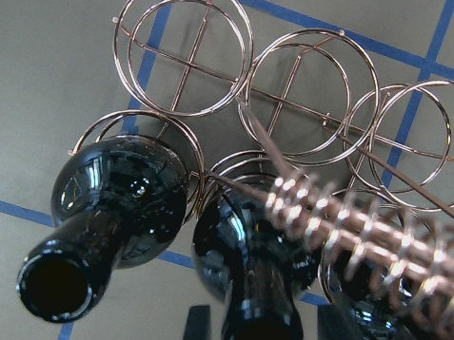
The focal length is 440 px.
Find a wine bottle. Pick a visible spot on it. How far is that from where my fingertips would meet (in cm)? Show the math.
Where the fingertips would meet: at (263, 331), depth ≈ 16.0 cm
Wine bottle: at (119, 191), depth ≈ 21.1 cm
Ahead = object depth - fingertip depth = 21.1 - 16.0 = 5.1 cm
Right of the fingertips ≈ -6.6 cm
Down from the fingertips ≈ -4.8 cm
Straight-line distance = sqrt(ahead^2 + right^2 + down^2) = sqrt(5.1^2 + (-6.6)^2 + (-4.8)^2) = 9.6 cm
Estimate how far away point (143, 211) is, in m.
0.214
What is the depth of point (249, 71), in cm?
37.2
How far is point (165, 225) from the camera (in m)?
0.226
